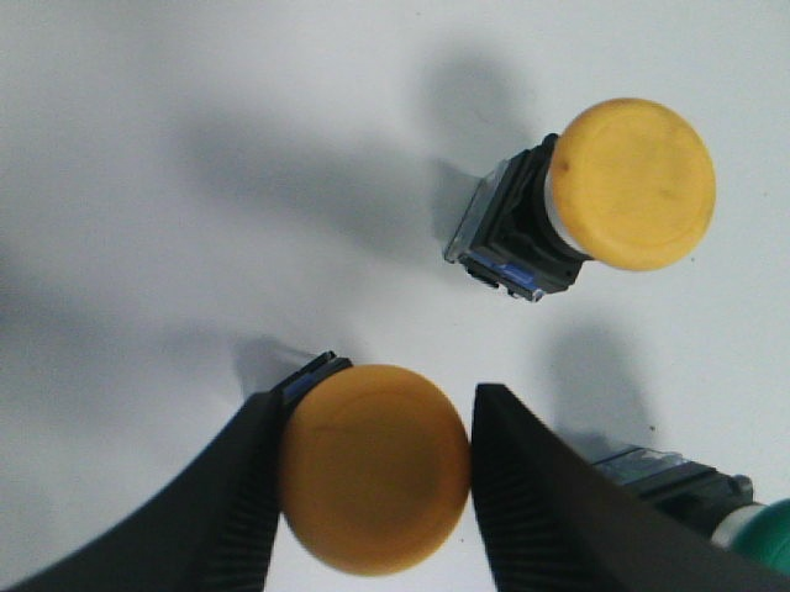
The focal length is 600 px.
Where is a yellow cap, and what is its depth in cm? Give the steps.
Location: (632, 167)
Edge pixels: (632, 99), (632, 269)
Span in the image = 269 − 99 = 170 px
Physical span ≈ 3.9 cm
Depth = focal length × physical span ÷ span in the image = 600 × 3.9 ÷ 170 = 13.8 cm
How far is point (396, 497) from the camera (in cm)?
10.2
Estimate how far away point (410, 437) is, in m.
0.104
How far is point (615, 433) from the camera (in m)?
0.219
